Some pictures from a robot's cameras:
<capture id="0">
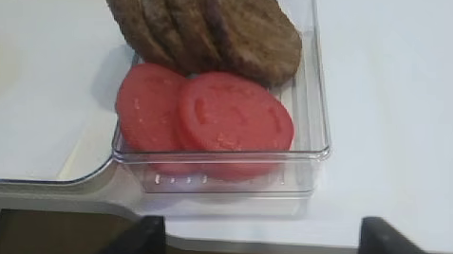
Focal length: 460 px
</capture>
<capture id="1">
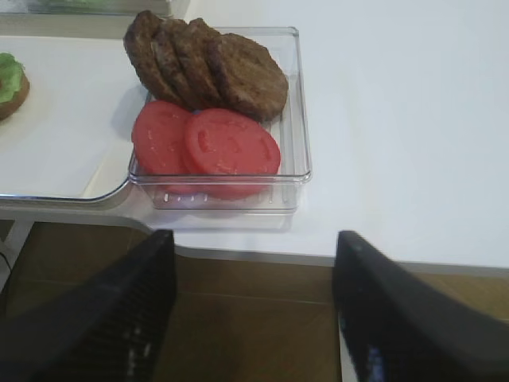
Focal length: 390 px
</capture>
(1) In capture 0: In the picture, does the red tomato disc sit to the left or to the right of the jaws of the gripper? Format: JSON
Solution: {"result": "left"}
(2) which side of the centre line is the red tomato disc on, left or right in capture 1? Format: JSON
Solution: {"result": "left"}
